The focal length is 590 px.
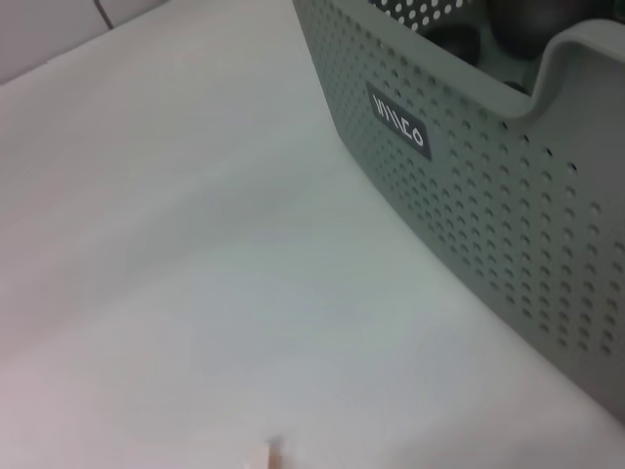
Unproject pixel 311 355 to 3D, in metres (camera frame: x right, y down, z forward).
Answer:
(-0.004, 0.067, 0.338)

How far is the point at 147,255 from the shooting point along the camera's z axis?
433mm

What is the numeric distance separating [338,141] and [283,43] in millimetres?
174

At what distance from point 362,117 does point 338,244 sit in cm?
8.7

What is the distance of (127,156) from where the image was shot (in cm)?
52.6

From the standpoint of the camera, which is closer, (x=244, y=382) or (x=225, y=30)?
(x=244, y=382)

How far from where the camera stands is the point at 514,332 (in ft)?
1.01

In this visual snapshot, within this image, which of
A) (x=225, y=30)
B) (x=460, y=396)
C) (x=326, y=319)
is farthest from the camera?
(x=225, y=30)

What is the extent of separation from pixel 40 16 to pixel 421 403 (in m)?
0.62

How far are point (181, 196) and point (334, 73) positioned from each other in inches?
6.93

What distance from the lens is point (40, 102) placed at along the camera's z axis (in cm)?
64.4

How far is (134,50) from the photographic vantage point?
0.66 metres

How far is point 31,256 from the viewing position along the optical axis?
472mm

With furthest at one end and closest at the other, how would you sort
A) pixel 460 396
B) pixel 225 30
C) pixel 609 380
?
pixel 225 30
pixel 460 396
pixel 609 380

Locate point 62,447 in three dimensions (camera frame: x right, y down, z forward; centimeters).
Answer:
(-14.9, 12.2, 34.6)

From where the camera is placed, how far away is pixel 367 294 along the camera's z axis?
0.35 meters

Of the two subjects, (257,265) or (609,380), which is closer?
(609,380)

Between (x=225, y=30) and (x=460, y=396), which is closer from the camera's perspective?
(x=460, y=396)

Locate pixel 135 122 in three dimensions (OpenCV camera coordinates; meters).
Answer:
(-0.172, -0.108, 0.559)

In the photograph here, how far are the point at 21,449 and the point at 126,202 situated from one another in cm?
20.2

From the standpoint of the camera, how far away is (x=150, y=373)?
0.36 metres

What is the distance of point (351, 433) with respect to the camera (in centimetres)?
30.1

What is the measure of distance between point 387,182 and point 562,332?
147mm
